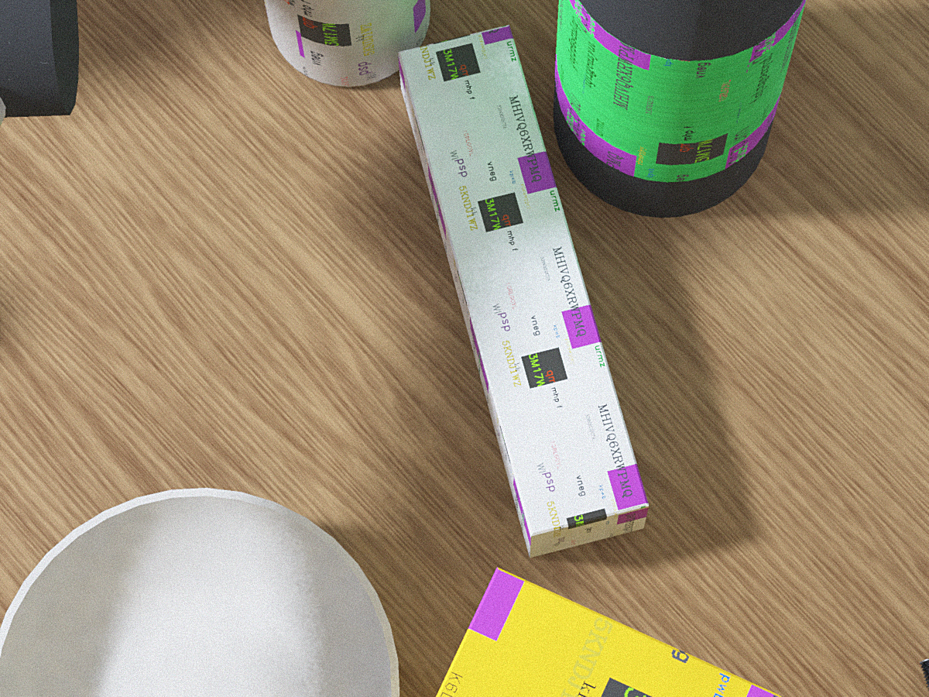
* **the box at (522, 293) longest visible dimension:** 8.0 inches.
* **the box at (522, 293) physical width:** 1.9 inches.
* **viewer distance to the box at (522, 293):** 38.4 inches.
